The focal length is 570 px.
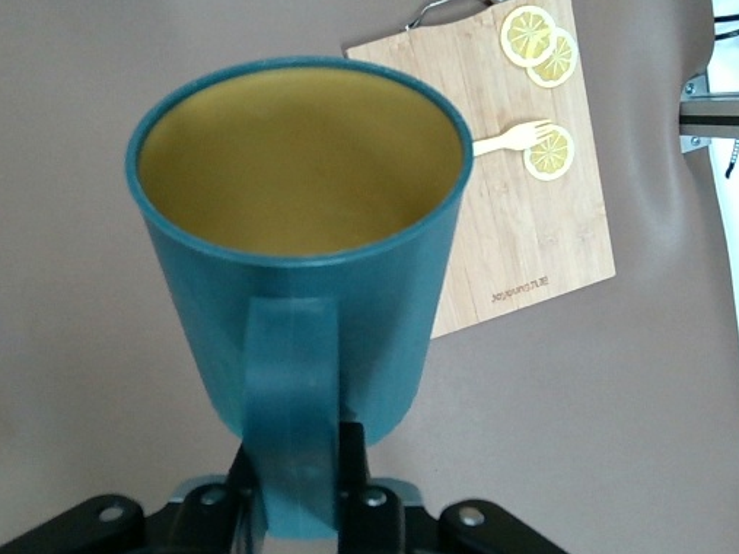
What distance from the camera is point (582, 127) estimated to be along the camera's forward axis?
0.620 meters

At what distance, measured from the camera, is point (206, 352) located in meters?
0.137

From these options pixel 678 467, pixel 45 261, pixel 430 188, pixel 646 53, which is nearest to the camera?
pixel 430 188

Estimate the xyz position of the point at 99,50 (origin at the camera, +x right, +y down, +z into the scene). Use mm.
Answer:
(-259, -218, 522)

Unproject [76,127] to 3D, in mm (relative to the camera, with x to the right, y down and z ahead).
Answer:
(-289, -147, 536)

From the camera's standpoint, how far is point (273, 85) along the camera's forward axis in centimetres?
15.5

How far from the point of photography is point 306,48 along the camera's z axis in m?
0.559

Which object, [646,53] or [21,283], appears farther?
[646,53]

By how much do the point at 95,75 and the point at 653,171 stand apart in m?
0.609

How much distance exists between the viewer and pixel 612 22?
1.979 feet

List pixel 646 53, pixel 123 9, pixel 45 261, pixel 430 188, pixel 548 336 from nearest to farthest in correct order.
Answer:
1. pixel 430 188
2. pixel 123 9
3. pixel 45 261
4. pixel 646 53
5. pixel 548 336

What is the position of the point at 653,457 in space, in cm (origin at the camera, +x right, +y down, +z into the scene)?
(38.4, 24.4, 78.7)

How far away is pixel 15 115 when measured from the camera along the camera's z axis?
52.3 centimetres

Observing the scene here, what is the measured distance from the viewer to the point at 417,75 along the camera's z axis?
57.1 cm

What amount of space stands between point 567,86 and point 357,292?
573 millimetres

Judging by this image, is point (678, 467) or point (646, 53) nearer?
point (646, 53)

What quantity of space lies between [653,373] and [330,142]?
712 millimetres

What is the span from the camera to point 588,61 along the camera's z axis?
607 millimetres

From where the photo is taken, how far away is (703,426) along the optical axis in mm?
789

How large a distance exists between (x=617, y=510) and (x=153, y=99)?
31.06 inches

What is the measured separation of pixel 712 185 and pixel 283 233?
669mm

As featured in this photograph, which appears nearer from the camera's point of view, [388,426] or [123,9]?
[388,426]

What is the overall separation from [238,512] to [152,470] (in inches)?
24.00
